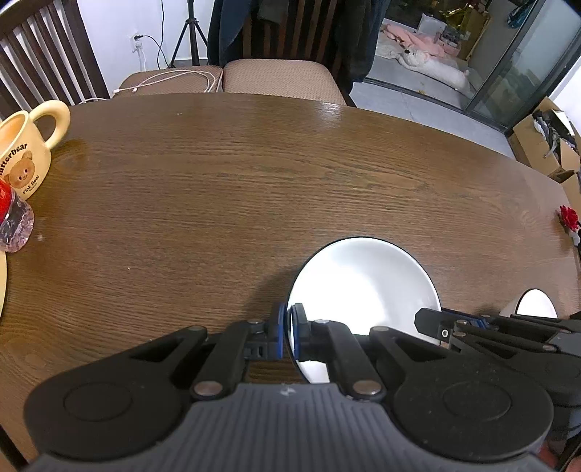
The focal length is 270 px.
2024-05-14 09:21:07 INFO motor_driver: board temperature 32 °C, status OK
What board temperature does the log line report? 32 °C
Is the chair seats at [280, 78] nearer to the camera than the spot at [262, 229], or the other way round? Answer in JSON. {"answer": "spot at [262, 229]"}
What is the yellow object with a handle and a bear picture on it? It is a mug.
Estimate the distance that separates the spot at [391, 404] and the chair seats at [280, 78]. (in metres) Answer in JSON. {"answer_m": 0.879}
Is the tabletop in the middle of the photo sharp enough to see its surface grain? Yes, the tabletop is fairly sharp and its grain can be seen.
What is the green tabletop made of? The tabletop is brown rather than green, and it looks like wood.
